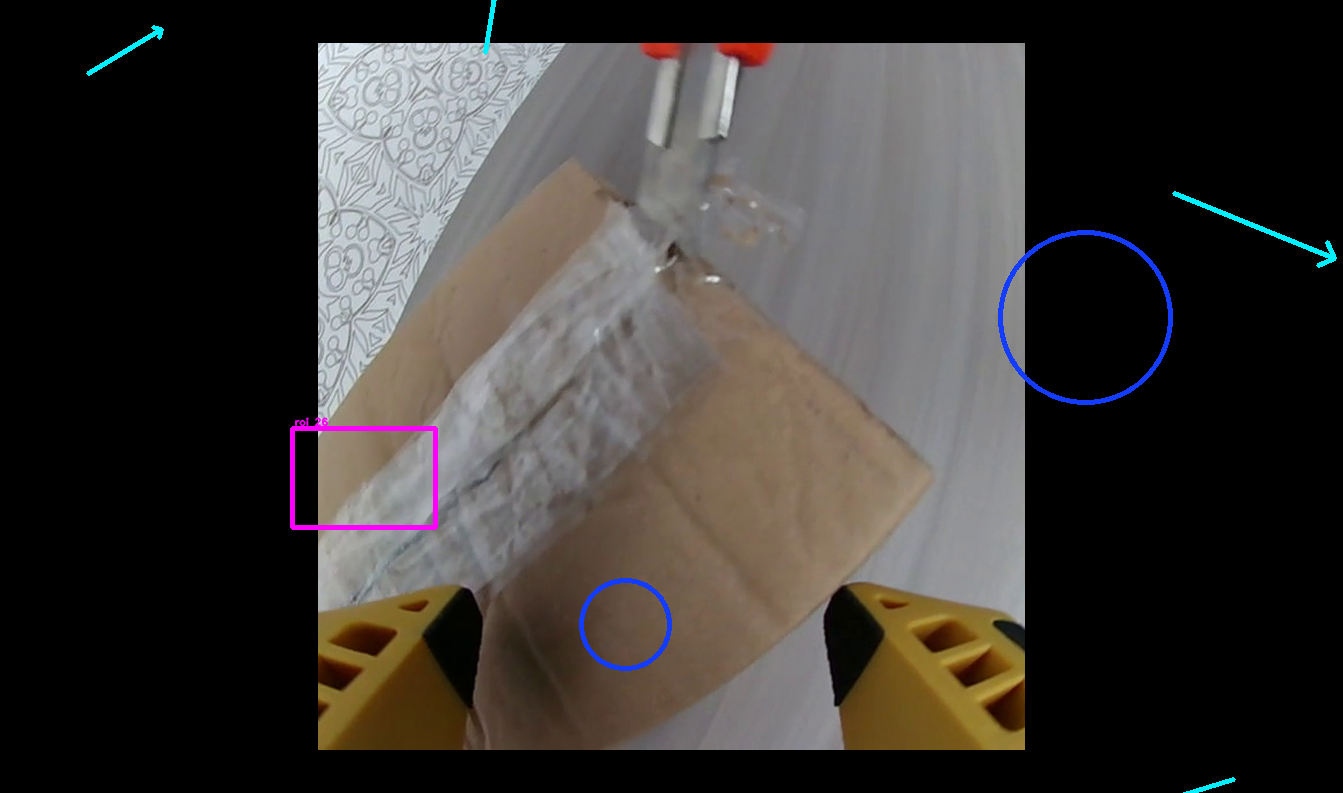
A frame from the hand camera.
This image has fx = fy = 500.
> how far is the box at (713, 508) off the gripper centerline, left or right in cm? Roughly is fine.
right by 1
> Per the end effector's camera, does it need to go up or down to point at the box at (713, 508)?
up
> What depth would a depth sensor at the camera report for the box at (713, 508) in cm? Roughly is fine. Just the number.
9
